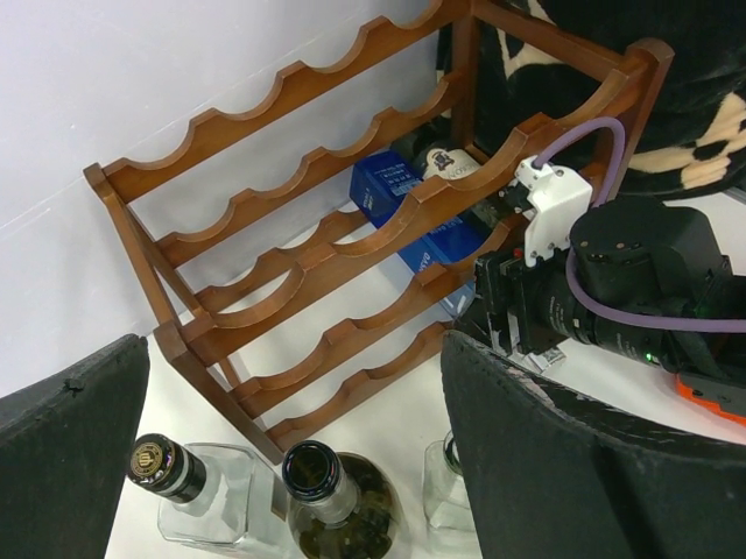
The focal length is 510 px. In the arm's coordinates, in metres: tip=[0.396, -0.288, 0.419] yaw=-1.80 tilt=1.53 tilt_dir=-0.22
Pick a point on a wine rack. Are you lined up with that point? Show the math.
Wine rack: at (323, 262)
Going straight down, the gripper lands at: (372, 502)
Gap right in the picture ≈ -0.012 m
Gap up in the picture ≈ 0.140 m
Picture right, in the arm's axes = (cos(yaw), sin(yaw)) = (cos(-1.80), sin(-1.80)) = (-0.227, -0.974)
Picture up, in the arm's axes = (-sin(yaw), cos(yaw)) = (0.974, -0.227)
Move = gap right × picture right + gap up × picture up = -0.012 × (-0.227, -0.974) + 0.140 × (0.974, -0.227) = (0.139, -0.020) m
Goal = tip + move = (0.396, -0.288) + (0.139, -0.020) = (0.535, -0.308) m
Length of the move = √(0.139² + (-0.020)²) = 0.140 m
Lined up (within 0.02 m)? 0.140 ≥ 0.02, so no
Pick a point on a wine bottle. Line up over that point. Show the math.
Wine bottle: at (326, 476)
Going straight down, the gripper lands at: (372, 502)
Gap right in the picture ≈ -0.013 m
Gap up in the picture ≈ -0.006 m (measured parallel to the ground, though from here the point appears above the landing spot)
Picture right, in the arm's axes = (cos(yaw), sin(yaw)) = (cos(-1.80), sin(-1.80)) = (-0.227, -0.974)
Picture up, in the arm's axes = (-sin(yaw), cos(yaw)) = (0.974, -0.227)
Move = gap right × picture right + gap up × picture up = -0.013 × (-0.227, -0.974) + (-0.006) × (0.974, -0.227) = (-0.003, 0.014) m
Goal = tip + move = (0.396, -0.288) + (-0.003, 0.014) = (0.393, -0.274) m
Length of the move = √((-0.003)² + 0.014²) = 0.014 m
Lined up to begin with (within 0.02 m)? 0.014 < 0.02, so yes
